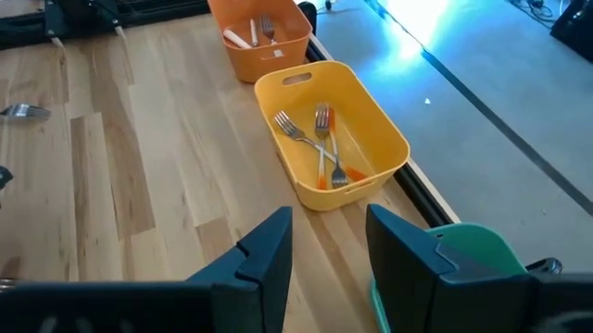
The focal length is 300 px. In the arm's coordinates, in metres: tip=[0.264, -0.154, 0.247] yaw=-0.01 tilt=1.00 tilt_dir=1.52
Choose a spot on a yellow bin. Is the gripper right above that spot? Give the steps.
Yellow bin: pixel (293, 88)
Where the gripper would land: (300, 329)
Offset right in the picture ≈ -0.014 m
Offset up in the picture ≈ 0.317 m
Picture right, in the arm's axes = (cos(yaw), sin(yaw)) = (cos(-0.01), sin(-0.01)) = (1.000, -0.010)
Picture up, in the arm's axes = (-sin(yaw), cos(yaw)) = (0.010, 1.000)
Move = offset right × picture right + offset up × picture up = -0.014 × (1.000, -0.010) + 0.317 × (0.010, 1.000) = (-0.011, 0.317) m
Goal = tip + move = (0.264, -0.154) + (-0.011, 0.317) = (0.253, 0.163) m
Distance to move = √((-0.011)² + 0.317²) = 0.317 m
Lined up (within 0.02 m)? 0.317 ≥ 0.02, so no
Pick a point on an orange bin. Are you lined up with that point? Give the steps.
Orange bin: pixel (256, 61)
Where the gripper would land: (300, 329)
Offset right in the picture ≈ -0.075 m
Offset up in the picture ≈ 0.368 m
Picture right, in the arm's axes = (cos(yaw), sin(yaw)) = (cos(-0.01), sin(-0.01)) = (1.000, -0.010)
Picture up, in the arm's axes = (-sin(yaw), cos(yaw)) = (0.010, 1.000)
Move = offset right × picture right + offset up × picture up = -0.075 × (1.000, -0.010) + 0.368 × (0.010, 1.000) = (-0.071, 0.369) m
Goal = tip + move = (0.264, -0.154) + (-0.071, 0.369) = (0.193, 0.215) m
Distance to move = √((-0.071)² + 0.369²) = 0.376 m
Lined up (within 0.02 m)? 0.376 ≥ 0.02, so no
